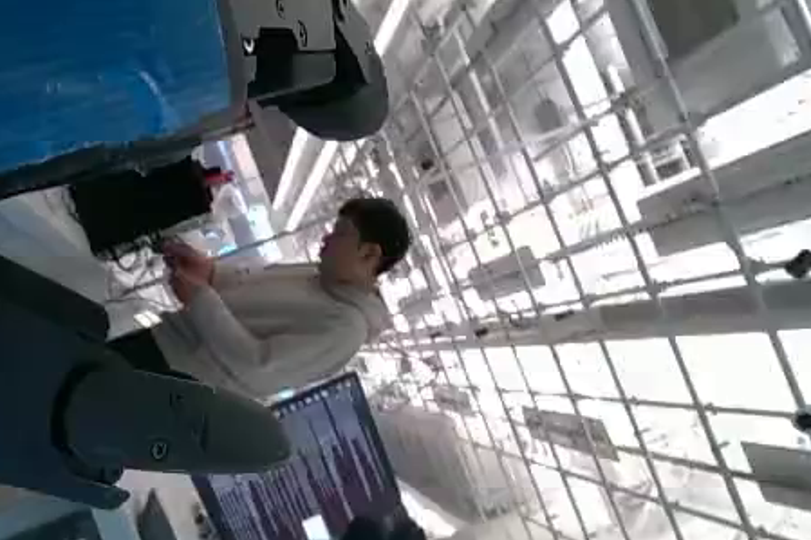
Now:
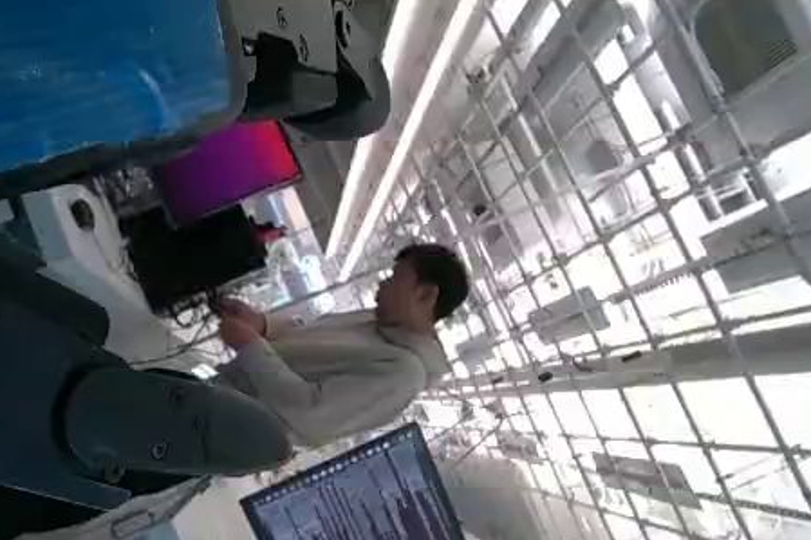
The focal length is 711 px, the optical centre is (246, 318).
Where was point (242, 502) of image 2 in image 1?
hidden
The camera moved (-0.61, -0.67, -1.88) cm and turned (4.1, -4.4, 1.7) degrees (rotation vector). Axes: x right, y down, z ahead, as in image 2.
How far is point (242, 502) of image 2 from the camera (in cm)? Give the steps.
In image 1: hidden, so can't triangulate
Estimated depth: about 119.1 cm
